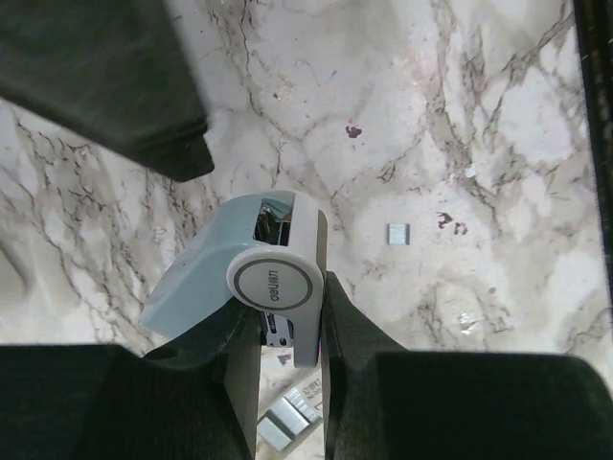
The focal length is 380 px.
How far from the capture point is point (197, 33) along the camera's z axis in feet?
0.767

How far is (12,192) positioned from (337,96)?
8.81 inches

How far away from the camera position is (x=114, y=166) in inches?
9.57

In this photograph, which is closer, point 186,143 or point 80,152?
point 186,143

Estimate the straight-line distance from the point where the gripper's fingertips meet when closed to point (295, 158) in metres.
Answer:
0.110

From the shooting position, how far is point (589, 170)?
22.8 cm

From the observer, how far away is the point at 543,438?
0.097 ft

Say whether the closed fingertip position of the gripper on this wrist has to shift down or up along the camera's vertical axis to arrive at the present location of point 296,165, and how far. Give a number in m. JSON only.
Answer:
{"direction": "up", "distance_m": 0.062}

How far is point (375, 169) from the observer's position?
0.235 meters

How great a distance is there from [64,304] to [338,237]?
0.626ft

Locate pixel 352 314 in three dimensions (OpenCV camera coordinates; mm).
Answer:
(11, 21, 100)

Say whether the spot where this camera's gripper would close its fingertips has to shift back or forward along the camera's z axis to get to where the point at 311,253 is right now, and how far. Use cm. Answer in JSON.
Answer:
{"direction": "back", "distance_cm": 5.2}

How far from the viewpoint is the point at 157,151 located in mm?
107

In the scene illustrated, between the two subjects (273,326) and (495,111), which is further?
(495,111)

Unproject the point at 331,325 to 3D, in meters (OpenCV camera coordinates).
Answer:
(0.006, 0.023, 0.093)

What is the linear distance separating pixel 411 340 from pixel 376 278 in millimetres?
47

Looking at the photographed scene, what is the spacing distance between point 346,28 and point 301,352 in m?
0.198

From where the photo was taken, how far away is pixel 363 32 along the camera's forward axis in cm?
22.9

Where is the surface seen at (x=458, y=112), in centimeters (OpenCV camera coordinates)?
(9.1, -7.5, 22.9)

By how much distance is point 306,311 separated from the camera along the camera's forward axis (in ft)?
0.352

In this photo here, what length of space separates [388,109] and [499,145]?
0.235ft

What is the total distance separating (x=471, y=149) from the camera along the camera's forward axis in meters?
0.231

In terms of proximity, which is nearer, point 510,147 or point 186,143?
point 186,143

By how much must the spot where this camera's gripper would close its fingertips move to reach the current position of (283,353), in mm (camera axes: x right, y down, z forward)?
(-10, 59, 98)

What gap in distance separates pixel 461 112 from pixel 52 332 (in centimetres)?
30.6
